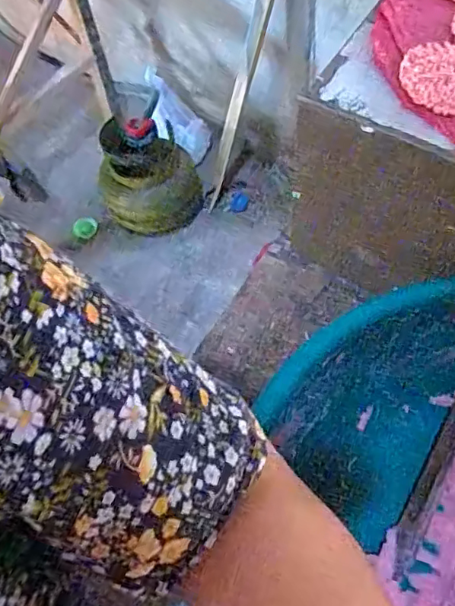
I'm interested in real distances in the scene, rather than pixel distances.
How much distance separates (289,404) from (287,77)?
3.678 feet

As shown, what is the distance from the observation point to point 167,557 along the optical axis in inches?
9.58

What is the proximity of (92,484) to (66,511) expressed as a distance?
1.3 cm

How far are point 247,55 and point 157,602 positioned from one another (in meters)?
1.250

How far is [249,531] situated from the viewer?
0.251 metres

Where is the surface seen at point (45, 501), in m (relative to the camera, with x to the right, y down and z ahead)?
(-0.062, 0.069, 0.210)

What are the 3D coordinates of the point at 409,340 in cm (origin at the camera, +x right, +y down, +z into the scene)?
(16.8, 3.2, 47.1)

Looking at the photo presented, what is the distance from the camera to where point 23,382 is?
196mm

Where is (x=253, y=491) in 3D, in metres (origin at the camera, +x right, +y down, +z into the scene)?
(0.015, 0.085, 0.255)

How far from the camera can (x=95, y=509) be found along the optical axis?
22.0 cm

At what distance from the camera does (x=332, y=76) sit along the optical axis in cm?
41.4

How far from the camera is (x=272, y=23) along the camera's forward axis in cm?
123.1

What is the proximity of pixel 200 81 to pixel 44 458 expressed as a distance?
4.988ft

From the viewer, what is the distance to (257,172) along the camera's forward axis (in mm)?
1619

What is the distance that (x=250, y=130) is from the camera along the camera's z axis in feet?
5.096

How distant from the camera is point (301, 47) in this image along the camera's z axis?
122.2 cm
